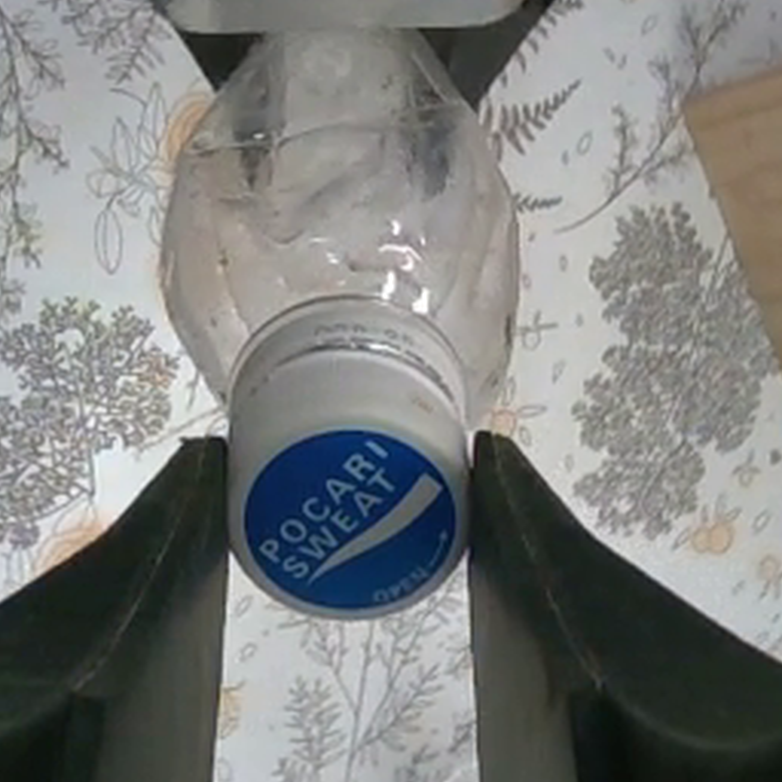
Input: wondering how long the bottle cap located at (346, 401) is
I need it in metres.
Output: 0.042 m
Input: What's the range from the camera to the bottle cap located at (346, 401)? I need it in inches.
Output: 5.5 in
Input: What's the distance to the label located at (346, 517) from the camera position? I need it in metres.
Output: 0.138 m
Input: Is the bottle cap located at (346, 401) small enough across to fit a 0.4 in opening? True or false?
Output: False
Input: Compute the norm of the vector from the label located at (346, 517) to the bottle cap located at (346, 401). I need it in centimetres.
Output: 1.3 cm
